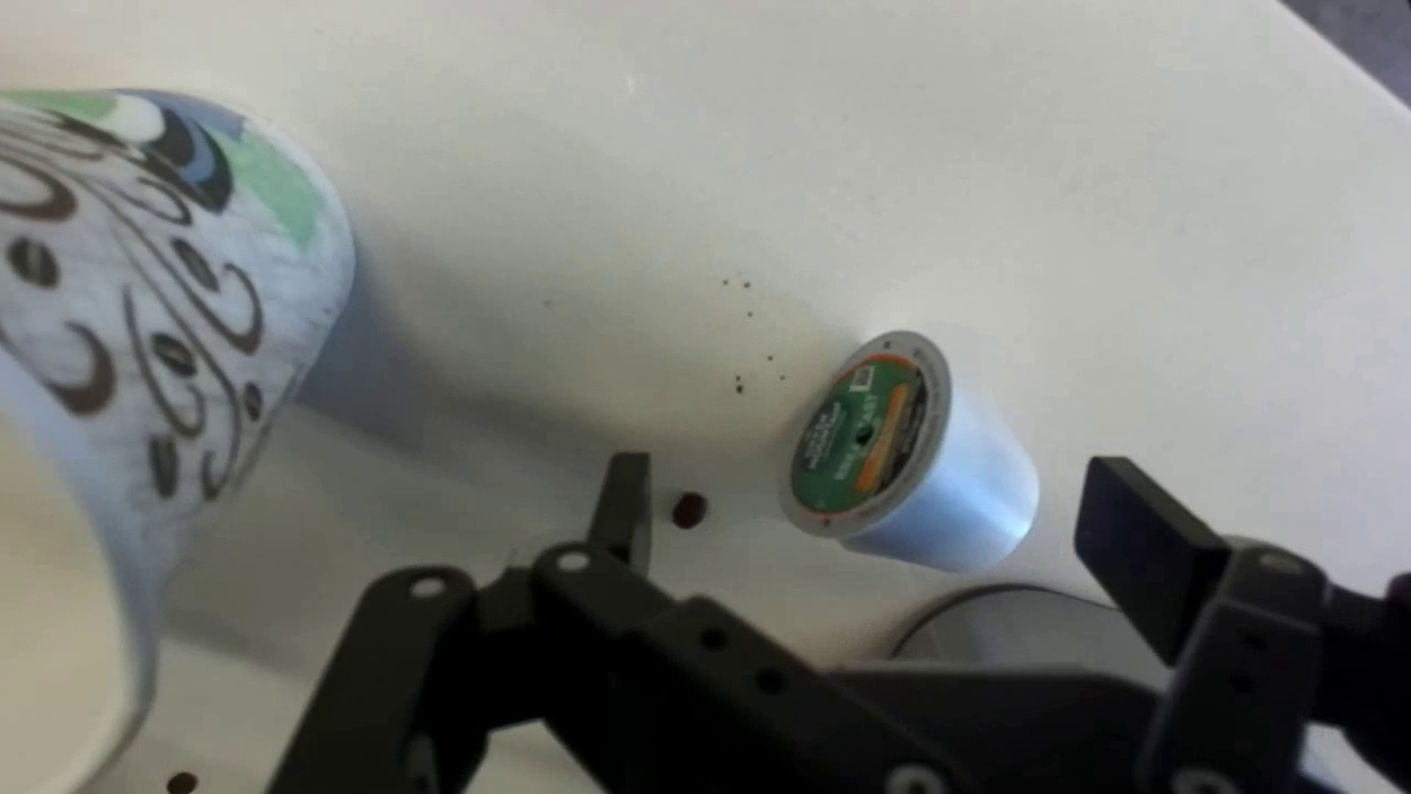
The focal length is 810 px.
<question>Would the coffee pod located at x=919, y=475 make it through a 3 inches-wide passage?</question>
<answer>yes</answer>
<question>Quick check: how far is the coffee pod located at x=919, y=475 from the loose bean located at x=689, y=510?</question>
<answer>3.0 inches</answer>
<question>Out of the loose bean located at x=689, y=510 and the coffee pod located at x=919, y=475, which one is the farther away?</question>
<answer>the loose bean</answer>
